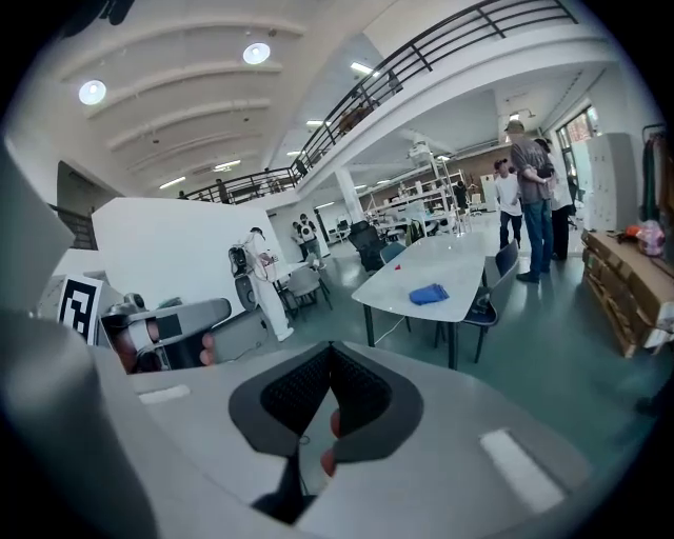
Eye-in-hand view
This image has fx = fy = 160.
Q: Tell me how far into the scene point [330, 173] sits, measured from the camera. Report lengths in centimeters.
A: 353.5
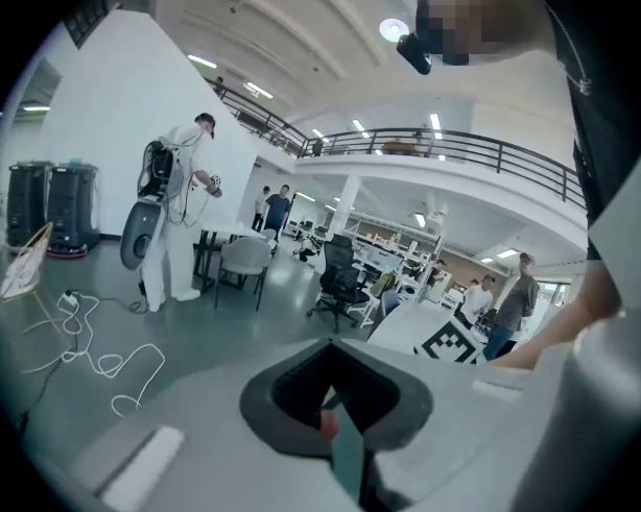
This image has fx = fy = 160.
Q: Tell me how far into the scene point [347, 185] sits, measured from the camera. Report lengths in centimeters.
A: 314.9
